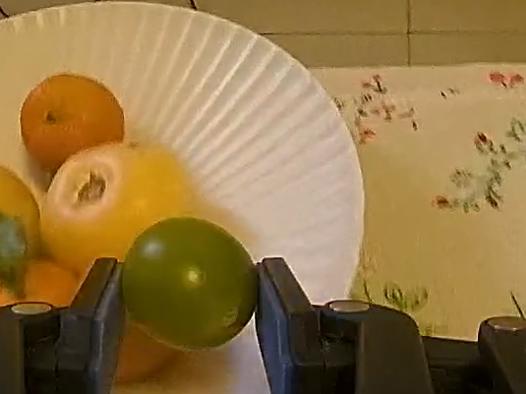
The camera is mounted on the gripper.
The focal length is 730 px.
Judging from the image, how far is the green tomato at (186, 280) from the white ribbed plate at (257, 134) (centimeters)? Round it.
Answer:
approx 12 centimeters
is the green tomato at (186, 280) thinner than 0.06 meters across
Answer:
Yes.
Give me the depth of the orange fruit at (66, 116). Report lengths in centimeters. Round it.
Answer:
I'd say 25 centimeters.
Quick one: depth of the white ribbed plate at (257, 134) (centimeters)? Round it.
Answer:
Close to 25 centimeters.
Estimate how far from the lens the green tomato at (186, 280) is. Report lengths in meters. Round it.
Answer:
It's about 0.13 meters away.
